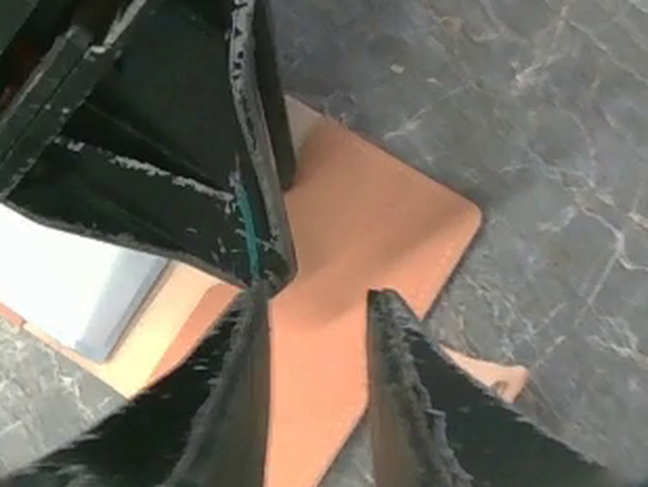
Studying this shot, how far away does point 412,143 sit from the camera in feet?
0.92

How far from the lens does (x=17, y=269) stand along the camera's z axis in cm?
26.9

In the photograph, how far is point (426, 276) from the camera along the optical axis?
27.1cm

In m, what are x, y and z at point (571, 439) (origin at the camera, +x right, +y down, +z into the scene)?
(0.070, 0.056, 0.260)

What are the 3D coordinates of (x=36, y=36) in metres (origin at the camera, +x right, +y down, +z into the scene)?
(-0.059, -0.043, 0.185)

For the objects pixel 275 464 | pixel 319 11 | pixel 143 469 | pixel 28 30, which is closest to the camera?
pixel 143 469

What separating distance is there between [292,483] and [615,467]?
9.2 centimetres

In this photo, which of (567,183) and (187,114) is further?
(567,183)

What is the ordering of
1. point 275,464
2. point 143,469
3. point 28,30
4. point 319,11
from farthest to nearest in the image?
1. point 319,11
2. point 275,464
3. point 28,30
4. point 143,469

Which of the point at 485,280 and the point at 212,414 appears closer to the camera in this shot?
the point at 212,414

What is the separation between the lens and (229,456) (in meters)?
0.08

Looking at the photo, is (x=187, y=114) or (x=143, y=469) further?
(x=187, y=114)

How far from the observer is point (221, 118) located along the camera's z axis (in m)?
0.20

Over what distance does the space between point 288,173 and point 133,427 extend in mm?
190

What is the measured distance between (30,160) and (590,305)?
0.16 metres

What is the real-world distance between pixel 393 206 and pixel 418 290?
2.7cm

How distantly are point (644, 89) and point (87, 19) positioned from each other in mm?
176

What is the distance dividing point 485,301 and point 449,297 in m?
0.01

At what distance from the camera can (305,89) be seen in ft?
0.94

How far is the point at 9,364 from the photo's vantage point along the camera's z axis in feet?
0.92

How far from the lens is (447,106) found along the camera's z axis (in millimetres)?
281

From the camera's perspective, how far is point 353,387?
0.27 meters

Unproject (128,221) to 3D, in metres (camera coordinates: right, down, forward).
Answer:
(-0.047, -0.005, 0.219)
